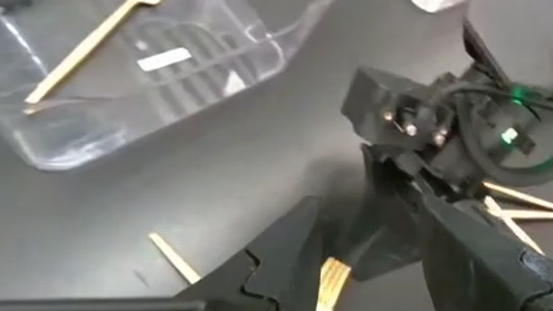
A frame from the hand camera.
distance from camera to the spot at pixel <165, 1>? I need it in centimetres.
approx. 39.6 cm
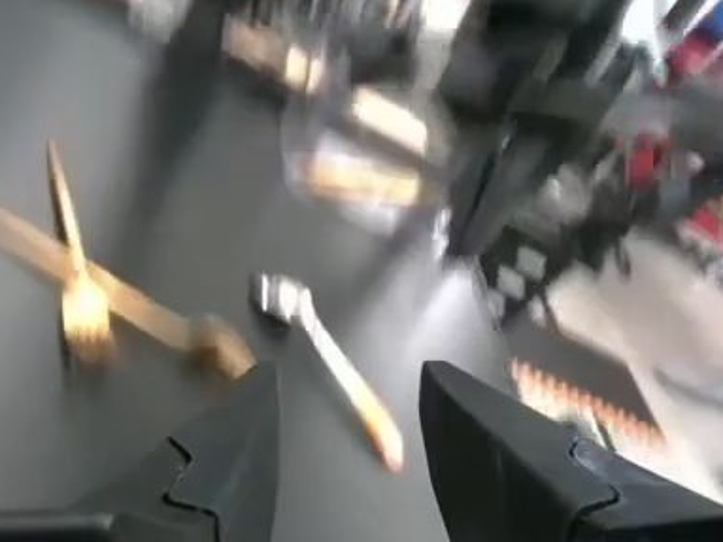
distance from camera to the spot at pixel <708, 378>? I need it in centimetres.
approx. 341.6 cm
